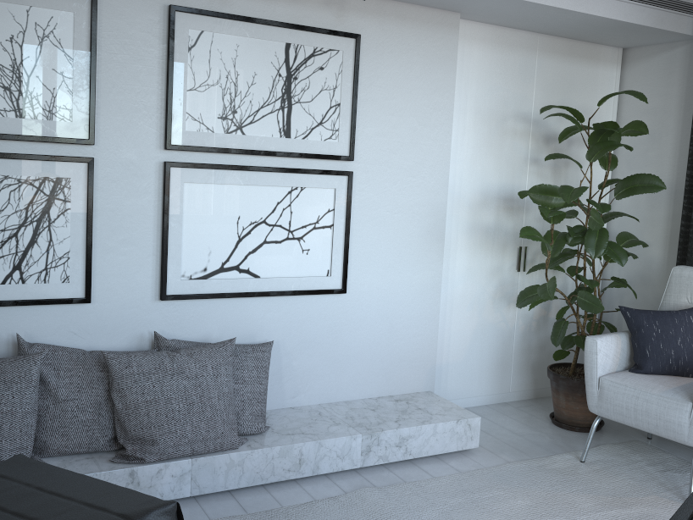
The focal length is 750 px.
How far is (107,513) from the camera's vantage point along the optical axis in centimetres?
172

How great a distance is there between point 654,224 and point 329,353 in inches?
72.5

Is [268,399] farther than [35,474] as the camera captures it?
Yes

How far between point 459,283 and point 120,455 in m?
1.78

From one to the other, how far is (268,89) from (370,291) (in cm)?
98

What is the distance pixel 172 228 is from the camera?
2.83m

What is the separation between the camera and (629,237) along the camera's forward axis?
3.71m

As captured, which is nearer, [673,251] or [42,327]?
[42,327]

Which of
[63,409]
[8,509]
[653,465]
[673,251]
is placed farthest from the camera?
[673,251]

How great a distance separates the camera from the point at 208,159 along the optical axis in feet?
9.45

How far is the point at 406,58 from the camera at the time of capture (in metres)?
3.22

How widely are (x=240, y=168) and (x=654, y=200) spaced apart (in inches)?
85.9

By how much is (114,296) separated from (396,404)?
129 centimetres

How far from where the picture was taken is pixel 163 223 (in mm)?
2817

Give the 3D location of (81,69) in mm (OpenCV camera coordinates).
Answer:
(-914, -658, 2607)

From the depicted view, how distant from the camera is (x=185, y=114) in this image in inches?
110

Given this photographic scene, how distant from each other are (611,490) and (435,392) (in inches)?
40.1

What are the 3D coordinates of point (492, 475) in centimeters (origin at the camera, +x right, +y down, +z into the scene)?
(58, 85, 296)

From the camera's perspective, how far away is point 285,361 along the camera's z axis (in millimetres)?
3153

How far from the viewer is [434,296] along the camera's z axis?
3.47 metres

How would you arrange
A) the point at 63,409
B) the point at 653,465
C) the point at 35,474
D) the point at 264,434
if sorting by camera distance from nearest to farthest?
the point at 35,474 < the point at 63,409 < the point at 264,434 < the point at 653,465

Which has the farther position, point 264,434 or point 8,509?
point 264,434

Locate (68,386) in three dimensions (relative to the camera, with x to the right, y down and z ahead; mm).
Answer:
(-943, 429, 2585)
